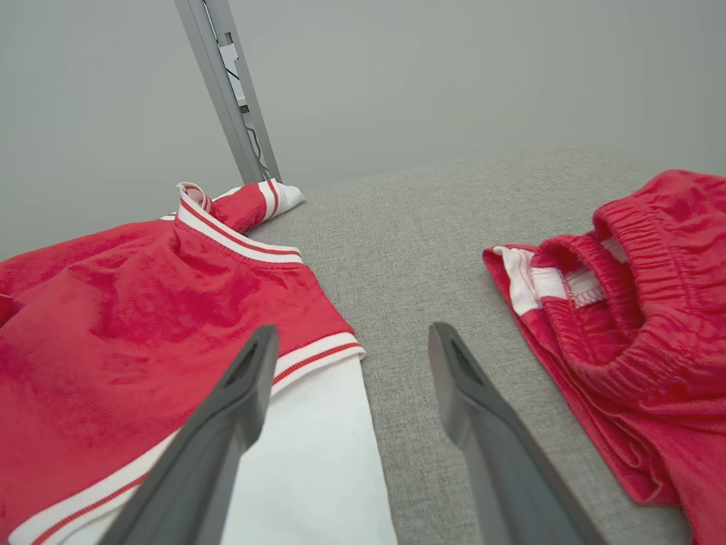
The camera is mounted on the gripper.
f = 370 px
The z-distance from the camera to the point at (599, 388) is 13.5 cm.
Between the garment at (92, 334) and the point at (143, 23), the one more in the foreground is the garment at (92, 334).
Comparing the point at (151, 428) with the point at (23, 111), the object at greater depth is the point at (23, 111).
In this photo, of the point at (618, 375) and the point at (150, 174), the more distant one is the point at (150, 174).
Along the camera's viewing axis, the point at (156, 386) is 17.5 cm out.
